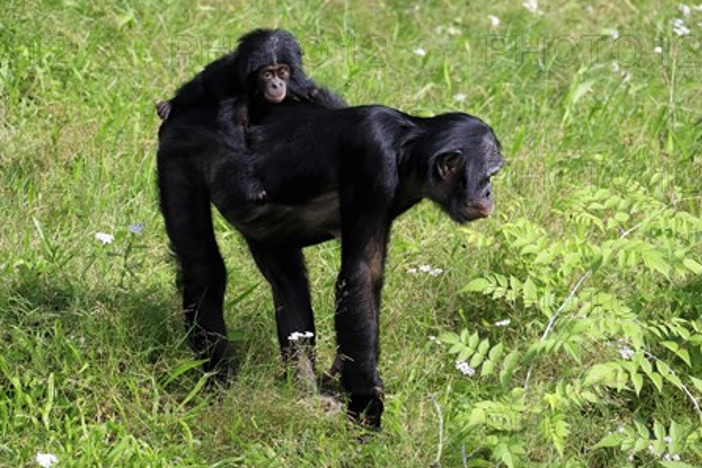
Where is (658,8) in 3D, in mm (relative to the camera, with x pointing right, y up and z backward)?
(2230, 1633, -19920)

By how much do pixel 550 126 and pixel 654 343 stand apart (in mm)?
4121

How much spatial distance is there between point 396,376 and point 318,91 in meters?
1.67

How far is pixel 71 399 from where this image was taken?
1134 centimetres

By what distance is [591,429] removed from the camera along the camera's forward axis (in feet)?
38.5

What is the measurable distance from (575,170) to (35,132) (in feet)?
10.0

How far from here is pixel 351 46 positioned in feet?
57.8

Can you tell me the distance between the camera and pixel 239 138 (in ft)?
40.0

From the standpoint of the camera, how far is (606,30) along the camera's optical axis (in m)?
19.3

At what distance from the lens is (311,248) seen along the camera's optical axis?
1448 centimetres

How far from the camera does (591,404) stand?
12100 mm

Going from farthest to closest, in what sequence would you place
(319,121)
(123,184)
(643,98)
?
(643,98)
(123,184)
(319,121)

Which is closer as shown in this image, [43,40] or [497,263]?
[497,263]

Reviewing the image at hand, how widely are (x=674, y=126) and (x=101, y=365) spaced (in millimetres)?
6192

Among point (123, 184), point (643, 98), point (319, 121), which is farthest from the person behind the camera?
point (643, 98)

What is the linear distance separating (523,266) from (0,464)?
12.0ft

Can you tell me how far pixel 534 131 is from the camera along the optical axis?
16.4 m

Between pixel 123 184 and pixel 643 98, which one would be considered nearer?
pixel 123 184

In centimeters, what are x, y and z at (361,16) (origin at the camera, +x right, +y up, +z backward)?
(7, 147, -1862)

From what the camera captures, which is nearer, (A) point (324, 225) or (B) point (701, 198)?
(A) point (324, 225)

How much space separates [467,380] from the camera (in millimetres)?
12267

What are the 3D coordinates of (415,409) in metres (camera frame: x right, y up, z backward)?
(0.27, -0.74, -11.69)

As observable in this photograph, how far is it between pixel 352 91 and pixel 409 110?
37cm
